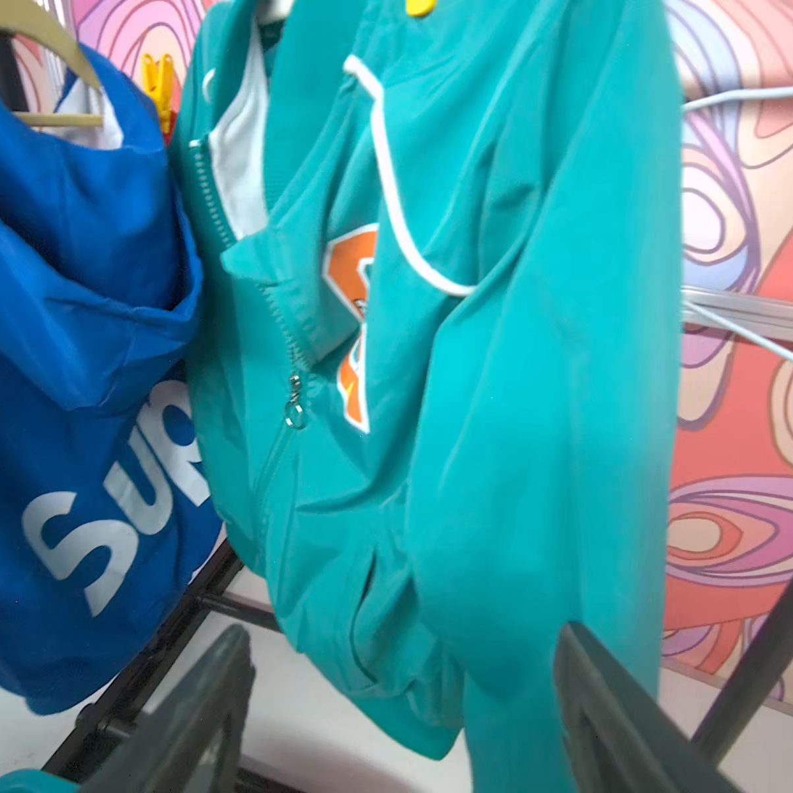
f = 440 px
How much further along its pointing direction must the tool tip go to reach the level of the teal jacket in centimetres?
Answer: approximately 11.5 cm
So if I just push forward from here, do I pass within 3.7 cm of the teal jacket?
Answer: no
